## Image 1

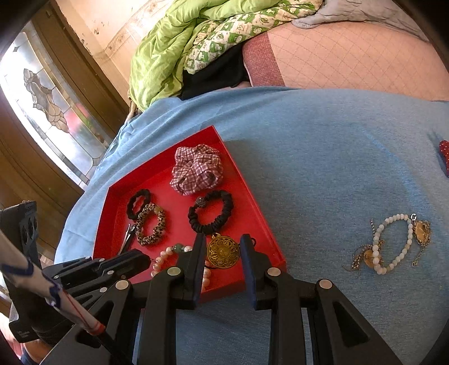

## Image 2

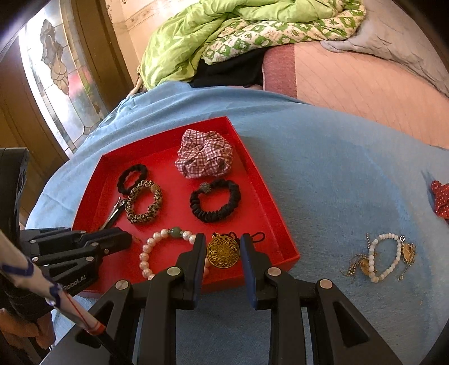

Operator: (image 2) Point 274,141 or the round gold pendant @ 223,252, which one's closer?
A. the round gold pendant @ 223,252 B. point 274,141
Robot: A. the round gold pendant @ 223,252
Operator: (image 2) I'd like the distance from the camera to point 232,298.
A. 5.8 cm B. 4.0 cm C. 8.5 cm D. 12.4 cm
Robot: D. 12.4 cm
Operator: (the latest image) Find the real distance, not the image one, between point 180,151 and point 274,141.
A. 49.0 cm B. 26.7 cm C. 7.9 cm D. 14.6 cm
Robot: D. 14.6 cm
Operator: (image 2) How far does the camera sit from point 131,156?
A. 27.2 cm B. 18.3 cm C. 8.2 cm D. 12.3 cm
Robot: A. 27.2 cm
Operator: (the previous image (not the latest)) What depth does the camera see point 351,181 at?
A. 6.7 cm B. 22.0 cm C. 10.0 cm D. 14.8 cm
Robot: D. 14.8 cm
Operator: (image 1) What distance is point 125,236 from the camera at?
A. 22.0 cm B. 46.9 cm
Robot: A. 22.0 cm
